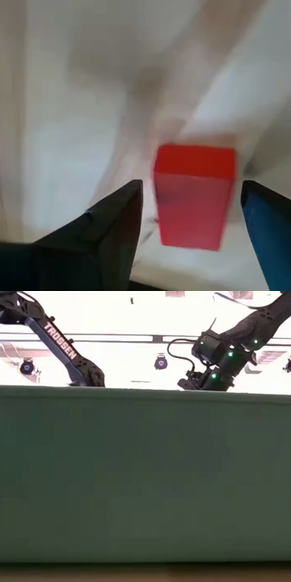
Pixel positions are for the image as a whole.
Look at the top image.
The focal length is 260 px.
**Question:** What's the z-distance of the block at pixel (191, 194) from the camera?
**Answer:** 4.0 inches from the camera.

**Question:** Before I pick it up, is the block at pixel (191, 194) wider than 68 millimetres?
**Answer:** Nope

